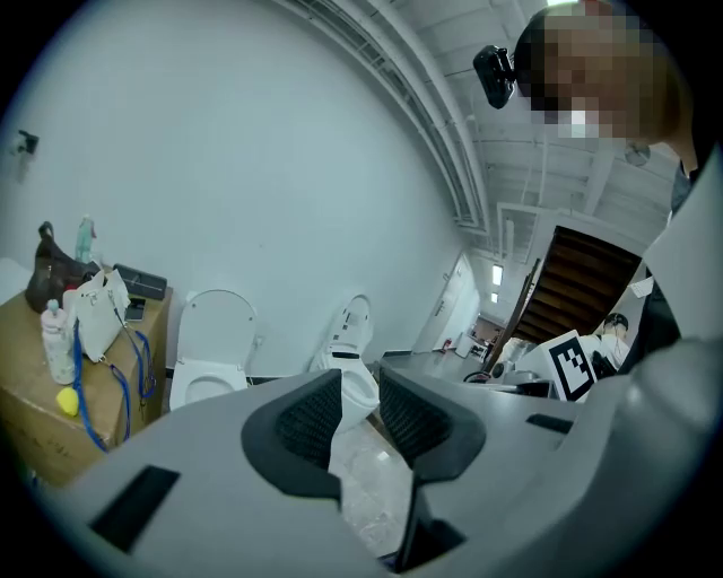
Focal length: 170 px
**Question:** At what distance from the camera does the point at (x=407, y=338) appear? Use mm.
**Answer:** 2576

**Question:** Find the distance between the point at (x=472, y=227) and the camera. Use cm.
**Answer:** 230.5

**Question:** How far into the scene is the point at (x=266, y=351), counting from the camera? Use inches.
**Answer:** 44.8

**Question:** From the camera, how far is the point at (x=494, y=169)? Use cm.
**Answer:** 152.5

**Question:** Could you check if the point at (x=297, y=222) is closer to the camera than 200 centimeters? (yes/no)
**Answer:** yes

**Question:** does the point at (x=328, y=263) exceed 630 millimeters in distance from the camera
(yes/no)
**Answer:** yes

